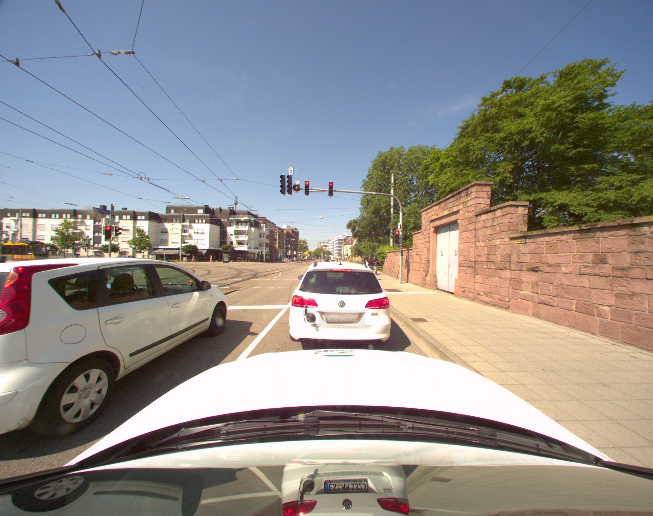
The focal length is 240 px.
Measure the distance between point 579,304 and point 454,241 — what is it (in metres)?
5.45

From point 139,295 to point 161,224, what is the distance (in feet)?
249

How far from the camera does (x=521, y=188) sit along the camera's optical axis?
1263 cm

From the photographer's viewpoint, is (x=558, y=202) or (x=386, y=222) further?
(x=386, y=222)

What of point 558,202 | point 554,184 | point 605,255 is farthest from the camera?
point 554,184

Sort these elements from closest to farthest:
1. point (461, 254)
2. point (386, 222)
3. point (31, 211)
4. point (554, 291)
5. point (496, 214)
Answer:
point (554, 291), point (496, 214), point (461, 254), point (386, 222), point (31, 211)

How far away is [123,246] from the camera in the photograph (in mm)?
61335

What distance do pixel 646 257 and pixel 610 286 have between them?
68 centimetres

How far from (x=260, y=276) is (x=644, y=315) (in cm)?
1972

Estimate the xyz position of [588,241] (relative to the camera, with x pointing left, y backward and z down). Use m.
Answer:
(-4.69, -4.45, -0.28)

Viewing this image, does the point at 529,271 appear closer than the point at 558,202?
Yes

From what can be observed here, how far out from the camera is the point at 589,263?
4433 mm

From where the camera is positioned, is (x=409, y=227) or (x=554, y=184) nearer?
(x=554, y=184)

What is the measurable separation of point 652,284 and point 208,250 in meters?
72.1

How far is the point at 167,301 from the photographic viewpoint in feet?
11.1

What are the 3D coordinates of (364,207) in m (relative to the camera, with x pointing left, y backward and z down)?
(-3.44, -24.83, -4.87)

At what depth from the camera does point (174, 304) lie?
3.49 meters

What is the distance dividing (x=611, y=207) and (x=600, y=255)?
990cm

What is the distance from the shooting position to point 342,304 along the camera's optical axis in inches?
145

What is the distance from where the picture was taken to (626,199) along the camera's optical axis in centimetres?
980

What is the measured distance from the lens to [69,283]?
2211 millimetres

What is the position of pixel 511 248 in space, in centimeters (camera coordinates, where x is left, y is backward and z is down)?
(-468, -635, -21)

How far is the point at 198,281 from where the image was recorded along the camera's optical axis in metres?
4.43
